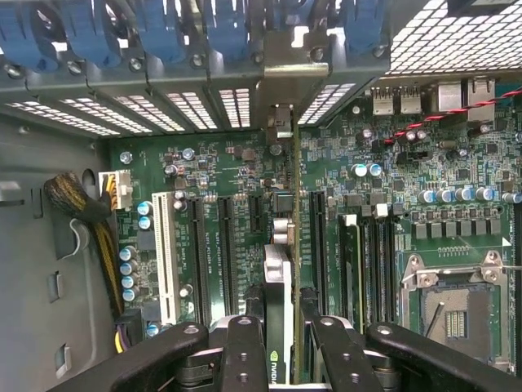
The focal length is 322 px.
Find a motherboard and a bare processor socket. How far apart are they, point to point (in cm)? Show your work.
Motherboard: at (229, 205), depth ≈ 21.4 cm
Bare processor socket: at (453, 314), depth ≈ 22.5 cm
Difference across the image ≈ 17.5 cm
Depth difference = 22.5 − 21.4 = 1.1 cm
Straight-line distance = √(difference across the image² + depth difference²) = √(17.5² + 1.1²) = 17.5 cm
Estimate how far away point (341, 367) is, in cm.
7.9
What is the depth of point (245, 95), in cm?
13.2
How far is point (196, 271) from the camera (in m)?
0.22
